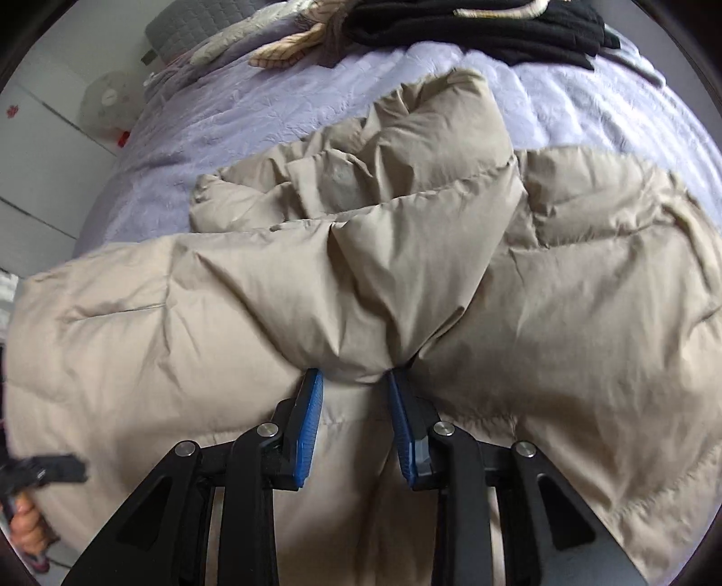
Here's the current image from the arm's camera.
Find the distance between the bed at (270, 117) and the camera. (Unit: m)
The bed at (270, 117) sits about 0.309 m away.
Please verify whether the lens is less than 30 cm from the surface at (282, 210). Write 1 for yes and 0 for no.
1
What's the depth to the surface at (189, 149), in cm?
33.3 cm.
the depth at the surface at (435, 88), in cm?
I'd estimate 13.9 cm.
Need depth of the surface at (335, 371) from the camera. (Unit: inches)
The surface at (335, 371) sits about 4.5 in away.
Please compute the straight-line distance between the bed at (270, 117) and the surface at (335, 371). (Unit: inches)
Straight line: 14.4 in.
